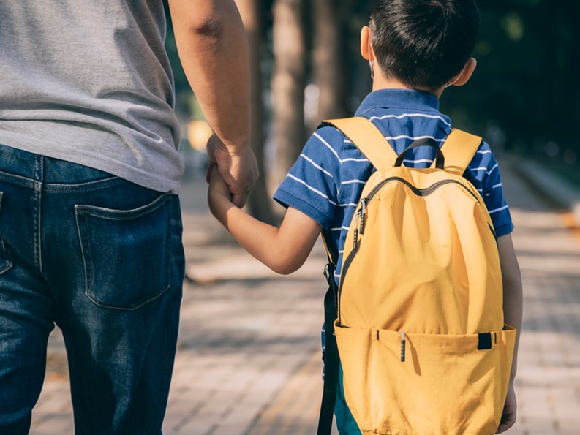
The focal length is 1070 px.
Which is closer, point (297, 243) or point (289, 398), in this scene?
point (297, 243)

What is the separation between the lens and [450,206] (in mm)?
2193

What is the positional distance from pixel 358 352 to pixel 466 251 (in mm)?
310

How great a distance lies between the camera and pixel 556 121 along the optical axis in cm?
3915

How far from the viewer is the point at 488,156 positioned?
2.43 metres

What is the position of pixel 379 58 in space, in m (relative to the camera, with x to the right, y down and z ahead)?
(0.21, -0.37, 2.47)

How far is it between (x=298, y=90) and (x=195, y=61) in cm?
1176

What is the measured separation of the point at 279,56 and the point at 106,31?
12034 millimetres

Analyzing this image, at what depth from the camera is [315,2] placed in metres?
16.3

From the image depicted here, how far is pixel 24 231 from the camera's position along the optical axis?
2.13 metres

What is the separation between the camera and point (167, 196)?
228cm

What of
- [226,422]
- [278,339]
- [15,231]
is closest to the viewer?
[15,231]

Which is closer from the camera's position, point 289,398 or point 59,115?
point 59,115

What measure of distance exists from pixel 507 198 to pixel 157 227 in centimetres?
2068

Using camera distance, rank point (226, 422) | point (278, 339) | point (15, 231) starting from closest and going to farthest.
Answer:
point (15, 231), point (226, 422), point (278, 339)

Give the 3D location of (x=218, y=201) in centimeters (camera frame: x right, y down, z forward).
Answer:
(-16, -4, 244)

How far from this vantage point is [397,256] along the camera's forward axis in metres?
2.15

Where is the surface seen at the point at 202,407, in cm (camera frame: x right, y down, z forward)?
(-42, 92, 515)

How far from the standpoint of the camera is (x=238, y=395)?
5410mm

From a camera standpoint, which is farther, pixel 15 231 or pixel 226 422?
pixel 226 422

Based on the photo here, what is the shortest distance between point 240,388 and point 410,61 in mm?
3416

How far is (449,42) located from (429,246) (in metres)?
0.52

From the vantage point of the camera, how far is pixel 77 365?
89.8 inches
